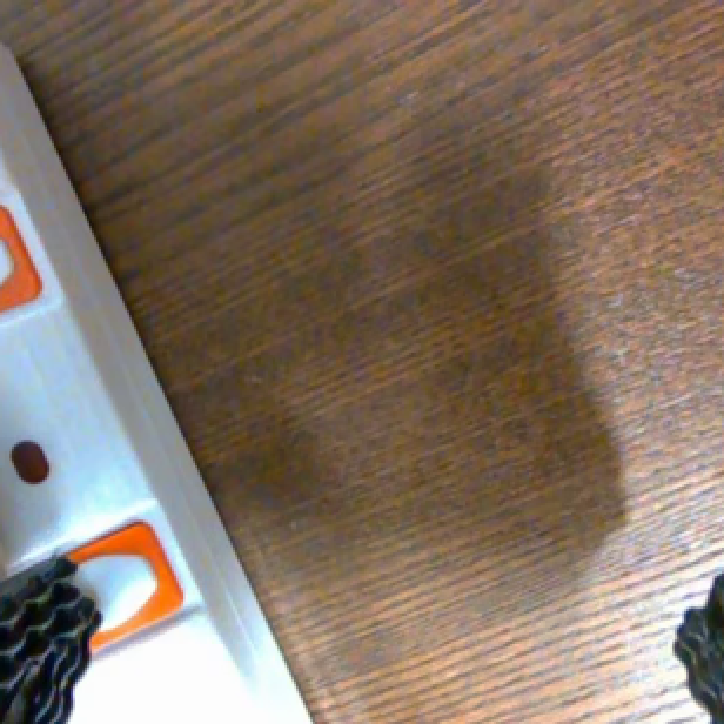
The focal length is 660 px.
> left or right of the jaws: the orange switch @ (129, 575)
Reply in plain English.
In this image, the orange switch @ (129, 575) sits on the gripper's left.
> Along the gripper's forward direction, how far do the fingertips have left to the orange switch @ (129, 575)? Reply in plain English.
Projected onto the approach axis, the distance from the fingertips to the orange switch @ (129, 575) comes to 7 millimetres.
